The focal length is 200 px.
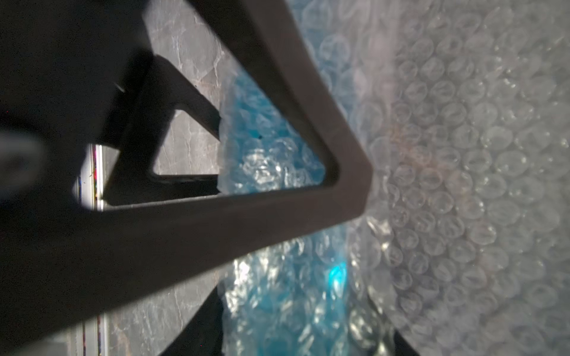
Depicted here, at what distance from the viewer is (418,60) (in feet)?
0.310

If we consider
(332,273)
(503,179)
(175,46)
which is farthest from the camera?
(175,46)

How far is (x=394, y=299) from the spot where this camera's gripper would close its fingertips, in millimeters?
56

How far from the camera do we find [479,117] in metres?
0.087

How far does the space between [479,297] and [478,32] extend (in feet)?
0.356

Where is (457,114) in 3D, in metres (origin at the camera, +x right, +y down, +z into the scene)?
(0.077, -0.025, 0.090)

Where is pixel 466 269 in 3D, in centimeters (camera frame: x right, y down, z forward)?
(8.2, 4.0, 9.0)

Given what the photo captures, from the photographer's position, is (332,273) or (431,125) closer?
(332,273)

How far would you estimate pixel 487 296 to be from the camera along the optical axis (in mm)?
87

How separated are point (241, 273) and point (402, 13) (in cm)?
12.8

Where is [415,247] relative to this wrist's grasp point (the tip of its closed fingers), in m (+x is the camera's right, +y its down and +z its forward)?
(0.063, -0.017, 0.002)

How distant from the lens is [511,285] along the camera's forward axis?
8.4cm

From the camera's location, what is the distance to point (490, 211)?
0.086 meters

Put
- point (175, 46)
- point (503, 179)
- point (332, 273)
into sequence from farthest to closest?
1. point (175, 46)
2. point (503, 179)
3. point (332, 273)

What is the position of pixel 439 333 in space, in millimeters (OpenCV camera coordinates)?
(73, 70, 95)

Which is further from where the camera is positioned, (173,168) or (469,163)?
(173,168)

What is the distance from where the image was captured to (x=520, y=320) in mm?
84

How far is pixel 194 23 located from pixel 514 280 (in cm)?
22.9

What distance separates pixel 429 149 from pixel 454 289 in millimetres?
61

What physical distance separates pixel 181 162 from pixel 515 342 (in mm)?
206

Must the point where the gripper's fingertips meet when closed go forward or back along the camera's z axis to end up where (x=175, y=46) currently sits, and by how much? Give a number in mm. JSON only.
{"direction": "forward", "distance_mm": 61}

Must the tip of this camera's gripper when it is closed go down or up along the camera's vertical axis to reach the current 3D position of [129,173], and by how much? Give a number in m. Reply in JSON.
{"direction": "up", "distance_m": 0.051}

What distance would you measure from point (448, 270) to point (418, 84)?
0.269 ft

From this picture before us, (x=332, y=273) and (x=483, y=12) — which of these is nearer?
(x=332, y=273)

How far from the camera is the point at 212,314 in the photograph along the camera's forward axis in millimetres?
63

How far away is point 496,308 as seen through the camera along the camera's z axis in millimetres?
86

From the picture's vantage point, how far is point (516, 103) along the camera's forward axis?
0.082 meters
